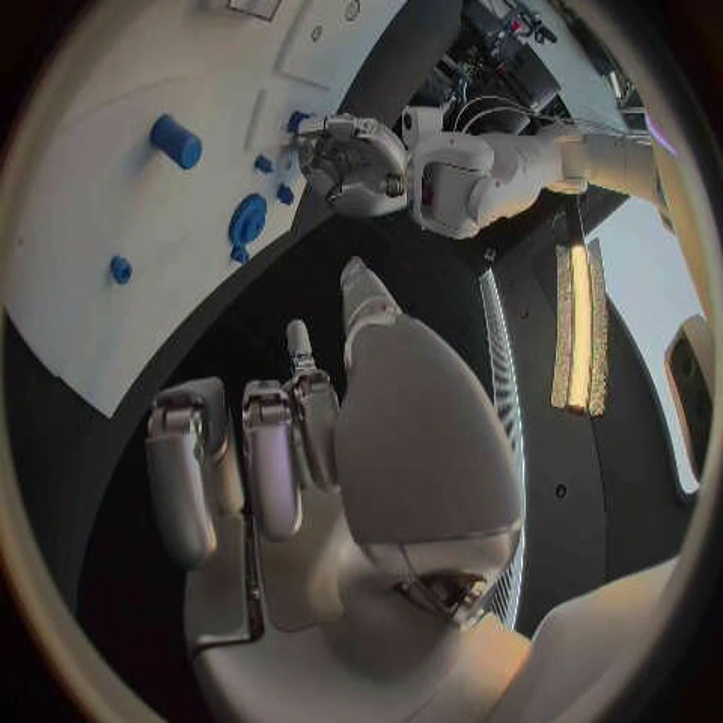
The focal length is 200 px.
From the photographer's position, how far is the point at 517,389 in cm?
130.4

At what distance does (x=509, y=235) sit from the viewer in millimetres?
2030

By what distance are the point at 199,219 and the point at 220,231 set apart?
0.145 feet

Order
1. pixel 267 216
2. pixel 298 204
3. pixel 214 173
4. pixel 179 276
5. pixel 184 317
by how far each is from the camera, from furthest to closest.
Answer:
pixel 298 204, pixel 267 216, pixel 184 317, pixel 179 276, pixel 214 173

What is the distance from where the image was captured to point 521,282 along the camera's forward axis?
1716 mm

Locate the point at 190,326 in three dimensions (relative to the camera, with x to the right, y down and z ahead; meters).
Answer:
(-0.245, -0.042, 0.241)

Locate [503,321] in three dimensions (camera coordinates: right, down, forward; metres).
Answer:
(1.518, -0.324, 1.733)

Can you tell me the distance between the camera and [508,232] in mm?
2020

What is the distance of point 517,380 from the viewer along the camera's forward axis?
133.8 centimetres

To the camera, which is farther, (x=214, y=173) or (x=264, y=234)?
(x=264, y=234)

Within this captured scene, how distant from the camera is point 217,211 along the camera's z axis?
161 millimetres

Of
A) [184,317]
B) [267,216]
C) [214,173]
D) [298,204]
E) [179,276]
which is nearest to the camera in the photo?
[214,173]

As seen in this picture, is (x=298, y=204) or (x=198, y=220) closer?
(x=198, y=220)

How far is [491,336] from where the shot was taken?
1793 millimetres

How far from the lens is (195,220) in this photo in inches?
5.43

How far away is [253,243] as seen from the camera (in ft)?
0.911

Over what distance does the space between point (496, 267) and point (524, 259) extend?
42.8 cm

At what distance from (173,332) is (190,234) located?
0.402ft

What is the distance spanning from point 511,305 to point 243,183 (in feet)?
7.842

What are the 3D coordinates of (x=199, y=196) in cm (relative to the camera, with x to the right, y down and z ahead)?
(-13.9, -11.7, 12.5)

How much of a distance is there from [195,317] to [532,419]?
1.770 meters

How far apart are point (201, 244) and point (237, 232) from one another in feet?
0.162
